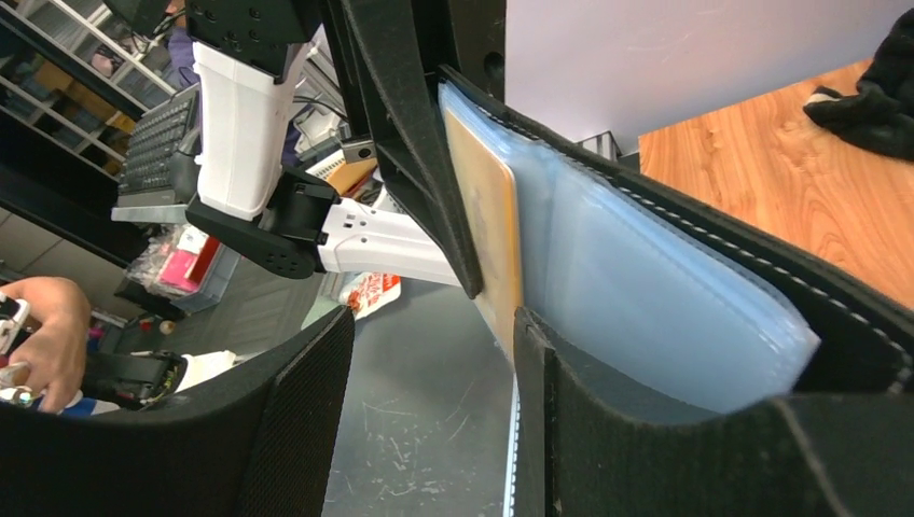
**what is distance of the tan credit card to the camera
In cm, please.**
13.2 cm.

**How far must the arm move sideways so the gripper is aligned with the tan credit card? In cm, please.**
1.5 cm right to line up with the tan credit card.

